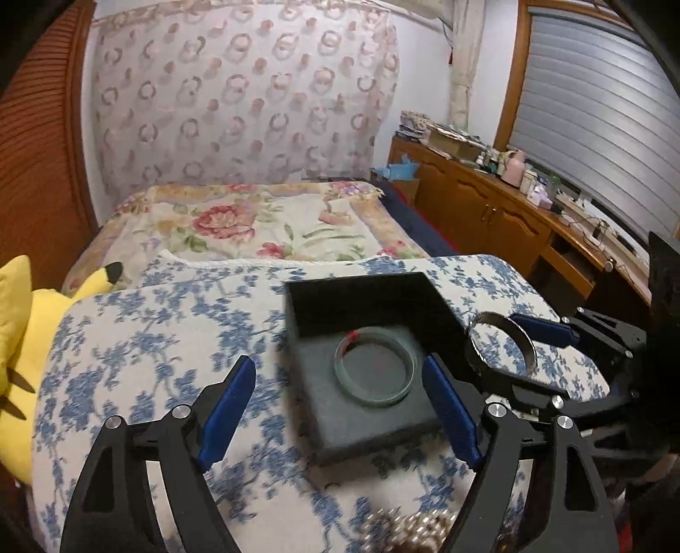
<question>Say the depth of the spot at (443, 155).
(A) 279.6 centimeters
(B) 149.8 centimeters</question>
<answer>B</answer>
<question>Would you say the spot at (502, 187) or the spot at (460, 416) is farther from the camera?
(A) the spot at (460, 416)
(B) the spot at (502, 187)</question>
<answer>B</answer>
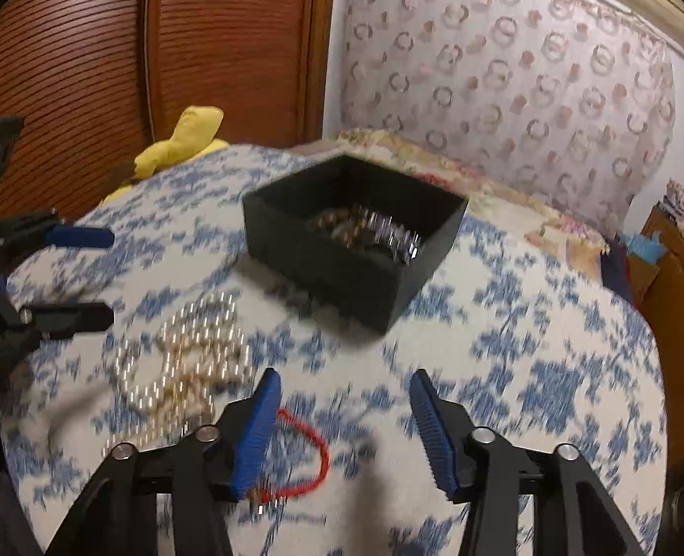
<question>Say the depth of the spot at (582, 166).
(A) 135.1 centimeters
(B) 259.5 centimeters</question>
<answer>A</answer>
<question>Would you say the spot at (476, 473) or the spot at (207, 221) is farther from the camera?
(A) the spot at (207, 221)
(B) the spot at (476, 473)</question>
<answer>A</answer>
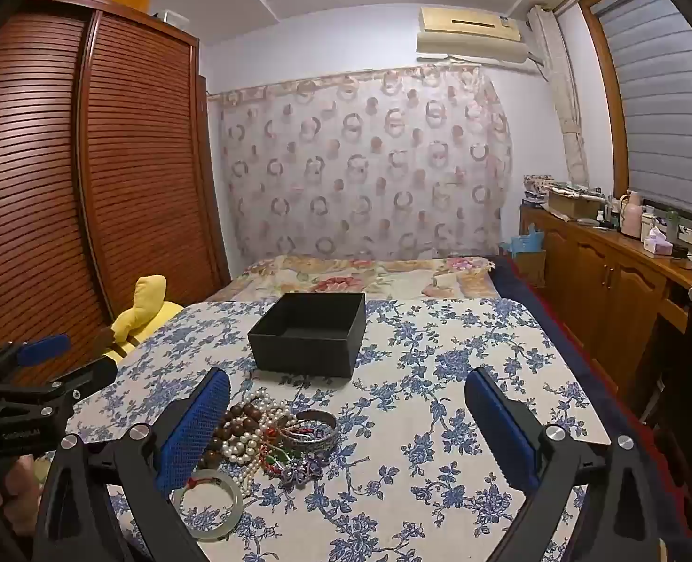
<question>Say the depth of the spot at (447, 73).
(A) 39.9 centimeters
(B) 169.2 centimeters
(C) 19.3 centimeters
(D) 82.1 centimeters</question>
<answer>B</answer>
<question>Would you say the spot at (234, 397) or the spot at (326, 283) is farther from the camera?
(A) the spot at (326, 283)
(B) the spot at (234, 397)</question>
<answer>A</answer>
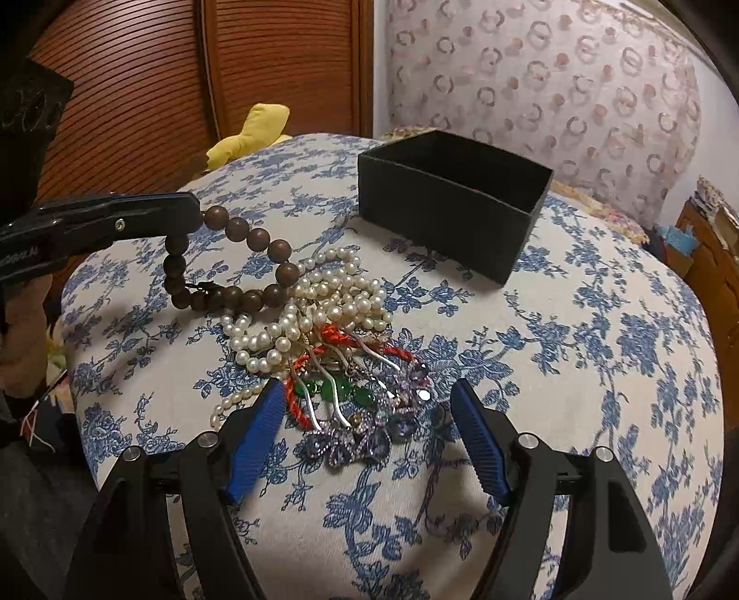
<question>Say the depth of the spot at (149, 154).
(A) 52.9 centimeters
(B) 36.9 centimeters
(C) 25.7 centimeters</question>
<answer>A</answer>
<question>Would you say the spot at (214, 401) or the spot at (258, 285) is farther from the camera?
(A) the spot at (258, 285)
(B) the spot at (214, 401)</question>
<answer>A</answer>
